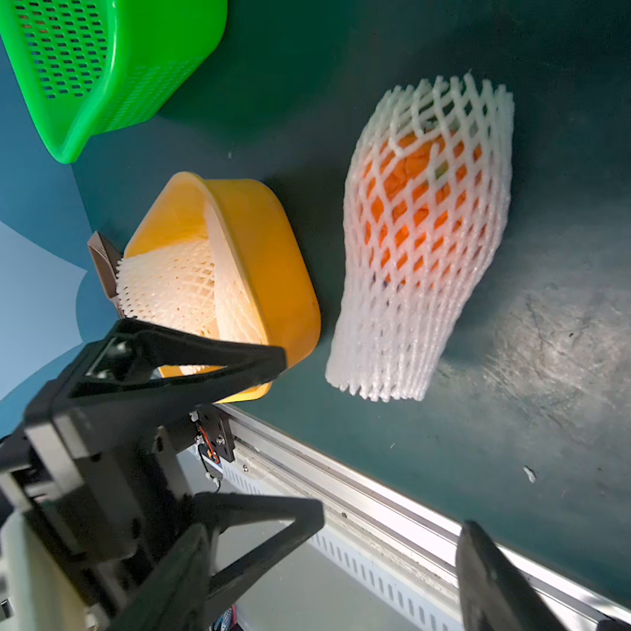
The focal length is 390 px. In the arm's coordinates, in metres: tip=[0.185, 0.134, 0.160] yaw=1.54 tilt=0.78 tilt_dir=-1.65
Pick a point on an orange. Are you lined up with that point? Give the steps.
Orange: pixel (417, 169)
Spot straight below the gripper: (550, 339)
Gap right in the picture ≈ -0.047 m
Gap up in the picture ≈ 0.075 m
Picture right, in the arm's axes = (cos(yaw), sin(yaw)) = (cos(1.54), sin(1.54)) = (0.031, 1.000)
Picture up, in the arm's axes = (-sin(yaw), cos(yaw)) = (-1.000, 0.031)
Move = gap right × picture right + gap up × picture up = -0.047 × (0.031, 1.000) + 0.075 × (-1.000, 0.031) = (-0.076, -0.045) m
New position = tip + move = (0.185, 0.134) + (-0.076, -0.045) = (0.109, 0.089) m
Length of the move = √((-0.076)² + (-0.045)²) = 0.088 m
Lined up (within 0.02 m)? 0.088 ≥ 0.02, so no
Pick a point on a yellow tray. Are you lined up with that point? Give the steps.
Yellow tray: pixel (277, 261)
Spot straight below the gripper: (550, 339)
Gap right in the picture ≈ -0.175 m
Gap up in the picture ≈ 0.009 m
Picture right, in the arm's axes = (cos(yaw), sin(yaw)) = (cos(1.54), sin(1.54)) = (0.031, 1.000)
Picture up, in the arm's axes = (-sin(yaw), cos(yaw)) = (-1.000, 0.031)
Move = gap right × picture right + gap up × picture up = -0.175 × (0.031, 1.000) + 0.009 × (-1.000, 0.031) = (-0.014, -0.175) m
New position = tip + move = (0.185, 0.134) + (-0.014, -0.175) = (0.171, -0.041) m
Length of the move = √((-0.014)² + (-0.175)²) = 0.176 m
Lined up (within 0.02 m)? 0.176 ≥ 0.02, so no
